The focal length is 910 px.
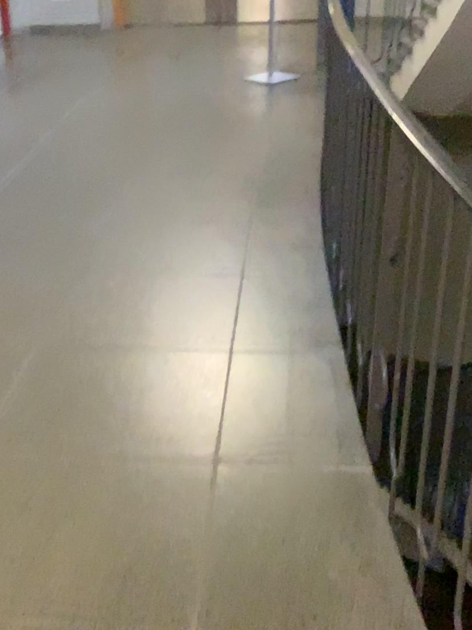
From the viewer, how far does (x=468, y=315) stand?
1.69 meters

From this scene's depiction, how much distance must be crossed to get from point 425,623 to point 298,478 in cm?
61

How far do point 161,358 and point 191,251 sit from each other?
0.98 metres

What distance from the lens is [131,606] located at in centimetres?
197

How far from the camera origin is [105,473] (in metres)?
2.43

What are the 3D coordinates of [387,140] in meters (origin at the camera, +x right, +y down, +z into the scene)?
(0.40, -0.46, 2.45)

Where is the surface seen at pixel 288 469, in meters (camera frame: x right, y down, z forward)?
(0.14, 0.42, 2.46)

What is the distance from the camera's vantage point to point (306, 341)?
3148mm

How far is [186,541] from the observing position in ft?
7.13

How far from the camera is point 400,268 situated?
2.20 m

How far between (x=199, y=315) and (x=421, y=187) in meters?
1.50

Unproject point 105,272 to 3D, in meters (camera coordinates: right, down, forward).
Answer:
(-0.53, -0.17, 3.71)

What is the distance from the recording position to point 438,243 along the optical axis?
184cm

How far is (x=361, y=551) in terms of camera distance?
2160 millimetres

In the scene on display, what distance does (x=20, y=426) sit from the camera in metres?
2.64
